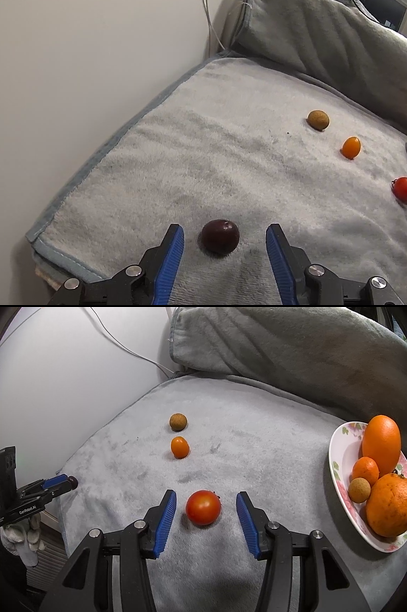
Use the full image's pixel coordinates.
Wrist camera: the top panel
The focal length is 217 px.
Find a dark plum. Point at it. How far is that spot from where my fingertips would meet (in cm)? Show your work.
Where the fingertips would meet: at (224, 230), depth ≈ 13.1 cm
Dark plum: at (220, 238), depth ≈ 12.4 cm
Ahead = object depth − fingertip depth = 12.4 − 13.1 = -0.7 cm
Right of the fingertips ≈ -0.2 cm
Down from the fingertips ≈ 0.3 cm
Straight-line distance = √(ahead² + right² + down²) = √((-0.7)² + (-0.2)² + 0.3²) = 0.8 cm
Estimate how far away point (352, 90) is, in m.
0.381
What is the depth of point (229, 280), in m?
0.120
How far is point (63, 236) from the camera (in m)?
0.113
